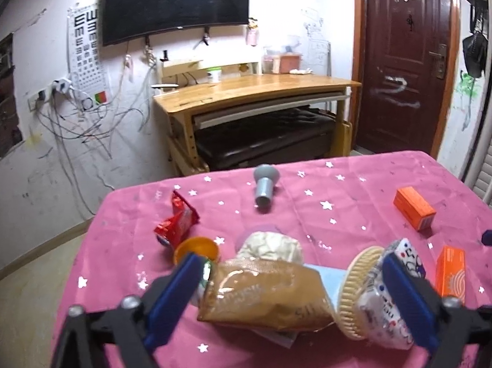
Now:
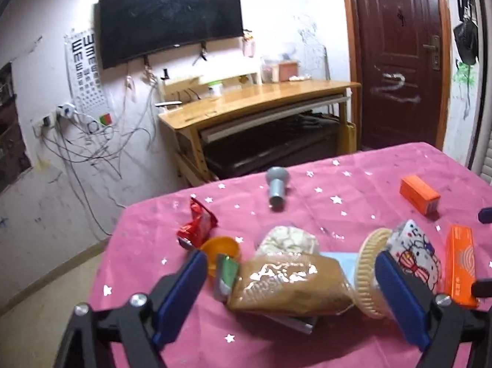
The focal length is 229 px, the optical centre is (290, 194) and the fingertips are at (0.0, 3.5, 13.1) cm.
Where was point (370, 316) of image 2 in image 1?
[349, 337]
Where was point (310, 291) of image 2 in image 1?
[290, 305]
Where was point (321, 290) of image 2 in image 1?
[302, 305]
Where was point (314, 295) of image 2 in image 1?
[294, 311]
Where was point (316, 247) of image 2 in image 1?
[299, 256]
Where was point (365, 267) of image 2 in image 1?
[351, 285]
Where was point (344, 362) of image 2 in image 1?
out of view
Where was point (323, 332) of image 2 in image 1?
[302, 350]
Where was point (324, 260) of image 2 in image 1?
[306, 272]
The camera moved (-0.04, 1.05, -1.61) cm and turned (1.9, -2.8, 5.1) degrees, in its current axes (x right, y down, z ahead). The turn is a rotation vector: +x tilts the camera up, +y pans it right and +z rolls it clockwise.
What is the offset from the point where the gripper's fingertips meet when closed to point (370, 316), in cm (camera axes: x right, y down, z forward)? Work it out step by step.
Same point in image 1: (349, 337)
Lens distortion: too large to triangulate
Depth by eye ≈ 13.6 cm
Right of the camera ≈ 5.5 cm
Down from the camera ≈ 8.5 cm
From the fingertips = (right, down, depth) - fingertips = (5.5, 8.5, 13.6) - (0.0, 3.5, 13.1) = (5.5, 5.0, 0.5) cm
Is that point where the fingertips would close? no
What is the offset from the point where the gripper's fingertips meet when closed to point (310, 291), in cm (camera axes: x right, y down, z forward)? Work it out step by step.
Same point in image 1: (290, 305)
Lens distortion: too large to triangulate
Depth by eye ≈ 12.8 cm
Right of the camera ≈ 1.2 cm
Down from the camera ≈ 5.8 cm
From the fingertips = (right, down, depth) - fingertips = (1.2, 5.8, 12.8) - (0.0, 3.5, 13.1) = (1.2, 2.3, -0.3) cm
Is that point where the fingertips would close? no
